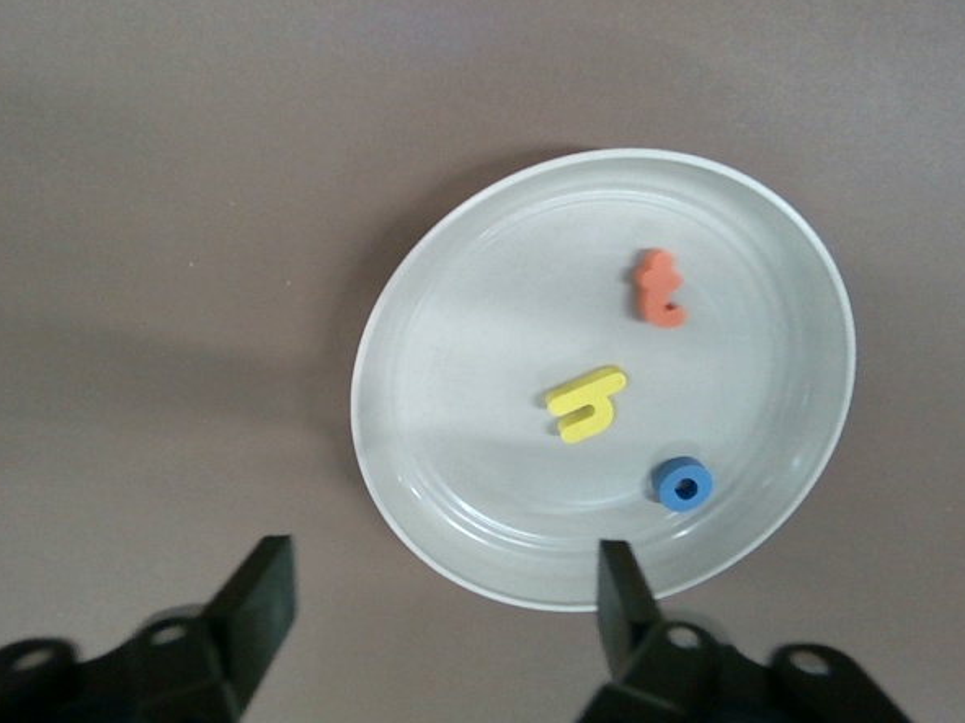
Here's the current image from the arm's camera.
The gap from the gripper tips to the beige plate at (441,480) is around 0.11 m.
